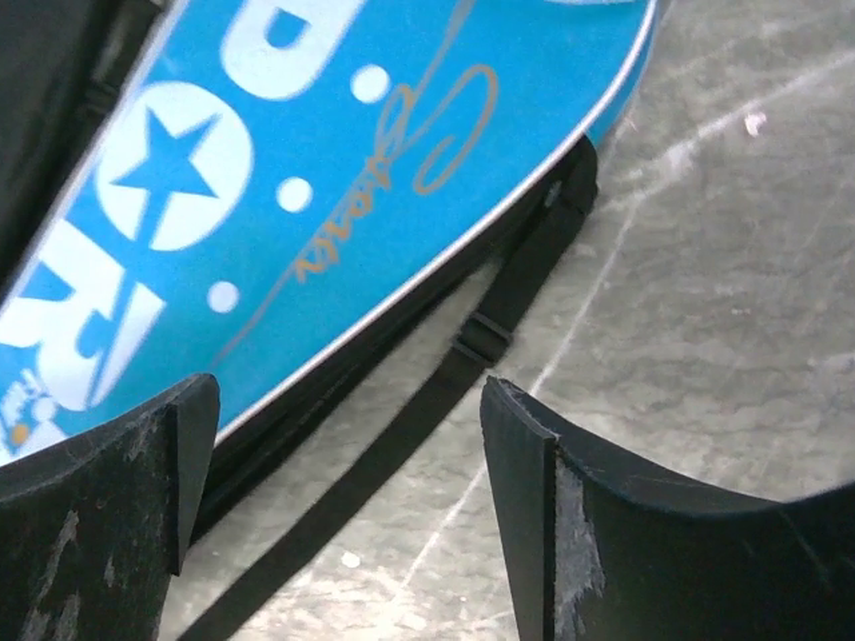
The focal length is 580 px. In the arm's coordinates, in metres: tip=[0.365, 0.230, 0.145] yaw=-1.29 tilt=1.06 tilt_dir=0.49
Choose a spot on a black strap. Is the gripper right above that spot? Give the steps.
Black strap: at (481, 343)
Going straight down, the gripper lands at: (460, 399)
Gap right in the image ≈ 0.012 m
Gap up in the image ≈ 0.026 m
Image right, in the arm's axes = (cos(yaw), sin(yaw)) = (cos(-1.29), sin(-1.29)) = (0.277, -0.961)
Image up, in the arm's axes = (-sin(yaw), cos(yaw)) = (0.961, 0.277)
Move = gap right × image right + gap up × image up = 0.012 × (0.277, -0.961) + 0.026 × (0.961, 0.277) = (0.028, -0.004) m
Goal = tip + move = (0.365, 0.230) + (0.028, -0.004) = (0.393, 0.226) m
Distance to move = √(0.028² + (-0.004)²) = 0.028 m
Lined up (within 0.02 m)? 0.028 ≥ 0.02, so no
